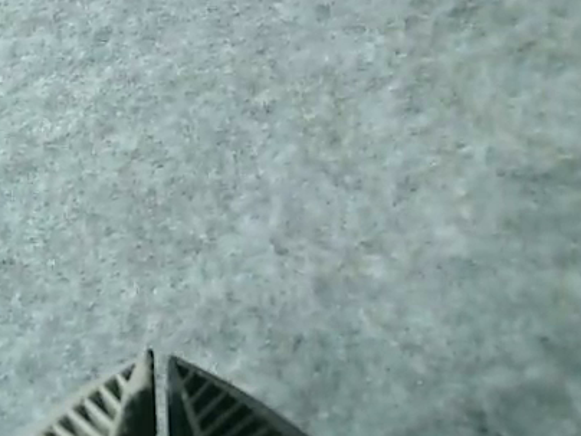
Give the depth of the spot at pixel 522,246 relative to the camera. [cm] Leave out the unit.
16

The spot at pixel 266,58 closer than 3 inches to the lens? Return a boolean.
false

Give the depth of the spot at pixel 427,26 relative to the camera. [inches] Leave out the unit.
7

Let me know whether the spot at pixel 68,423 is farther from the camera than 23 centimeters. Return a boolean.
false

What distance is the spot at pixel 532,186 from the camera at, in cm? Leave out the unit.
16

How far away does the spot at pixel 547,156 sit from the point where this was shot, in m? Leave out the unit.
0.17

